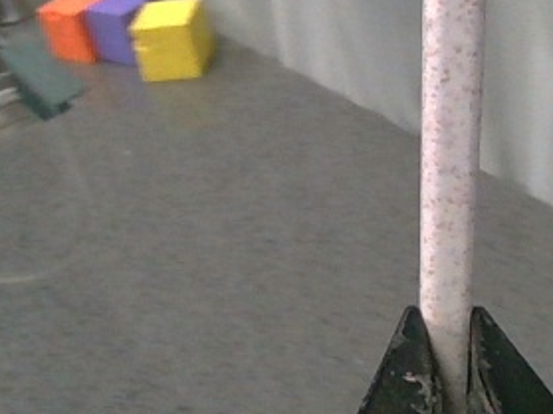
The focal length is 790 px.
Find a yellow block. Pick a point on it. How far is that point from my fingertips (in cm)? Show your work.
Where the fingertips would meet: at (421, 331), depth ≈ 10.0 cm
Yellow block: at (171, 34), depth ≈ 75.2 cm
Forward = object depth − fingertip depth = 75.2 − 10.0 = 65.2 cm
Right of the fingertips ≈ -18.7 cm
Down from the fingertips ≈ -13.6 cm
Straight-line distance = √(forward² + right² + down²) = √(65.2² + (-18.7)² + (-13.6)²) = 69.2 cm
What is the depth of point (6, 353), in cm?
50.5
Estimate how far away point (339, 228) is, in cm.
56.5
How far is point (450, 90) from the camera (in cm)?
8.2
